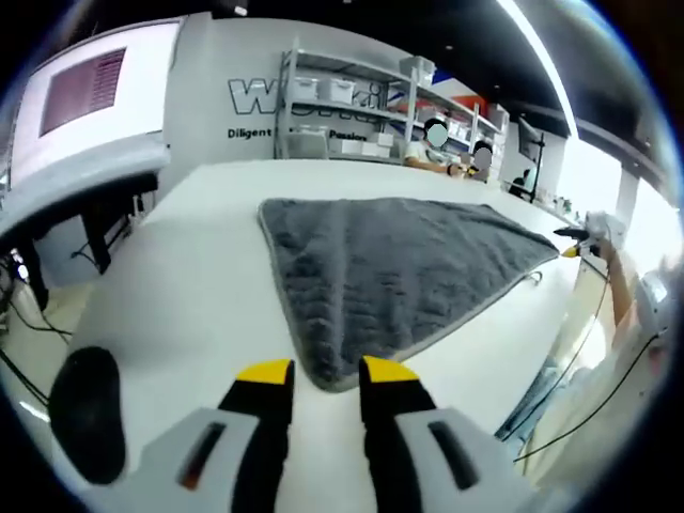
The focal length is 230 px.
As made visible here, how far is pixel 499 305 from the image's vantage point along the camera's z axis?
0.672 feet

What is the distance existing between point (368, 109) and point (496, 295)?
8.120ft

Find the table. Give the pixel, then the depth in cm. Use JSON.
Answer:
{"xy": [191, 279], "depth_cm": 19.8}

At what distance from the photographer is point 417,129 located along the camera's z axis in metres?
3.038

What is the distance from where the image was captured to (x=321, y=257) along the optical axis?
23.2 cm

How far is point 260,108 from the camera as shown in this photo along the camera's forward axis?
6.869 ft

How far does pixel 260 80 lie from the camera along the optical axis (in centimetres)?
189.7

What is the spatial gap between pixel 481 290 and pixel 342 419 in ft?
0.689

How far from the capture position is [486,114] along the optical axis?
11.191 ft

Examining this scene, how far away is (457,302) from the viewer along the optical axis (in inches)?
7.85

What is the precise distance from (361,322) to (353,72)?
3047mm

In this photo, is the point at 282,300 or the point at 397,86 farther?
the point at 397,86

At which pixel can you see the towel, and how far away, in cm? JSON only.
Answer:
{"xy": [401, 267], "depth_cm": 24.1}

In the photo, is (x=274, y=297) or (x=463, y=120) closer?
(x=274, y=297)

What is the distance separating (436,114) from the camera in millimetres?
2515

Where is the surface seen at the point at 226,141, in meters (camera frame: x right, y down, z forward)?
(-1.261, -1.320, 2.107)

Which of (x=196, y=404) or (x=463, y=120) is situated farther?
(x=463, y=120)

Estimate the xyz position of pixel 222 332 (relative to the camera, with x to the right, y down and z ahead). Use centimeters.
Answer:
(-8.7, 5.8, 15.0)

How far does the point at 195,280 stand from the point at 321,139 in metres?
1.464
